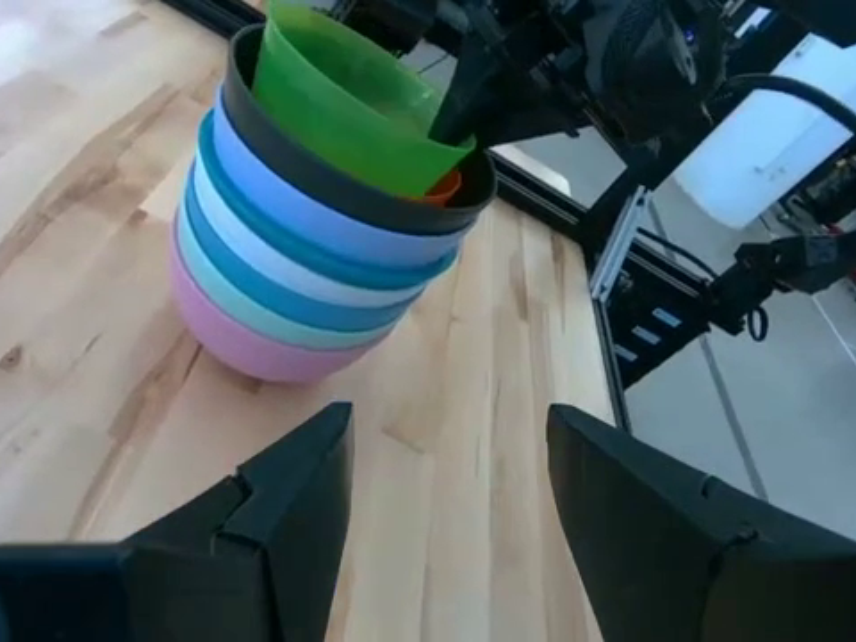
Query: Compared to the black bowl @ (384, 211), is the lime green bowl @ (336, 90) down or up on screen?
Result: up
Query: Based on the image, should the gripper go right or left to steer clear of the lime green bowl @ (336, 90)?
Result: right
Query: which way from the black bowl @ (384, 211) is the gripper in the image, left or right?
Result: right
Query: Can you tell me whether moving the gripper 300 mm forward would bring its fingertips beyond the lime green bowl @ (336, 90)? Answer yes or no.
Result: Yes.
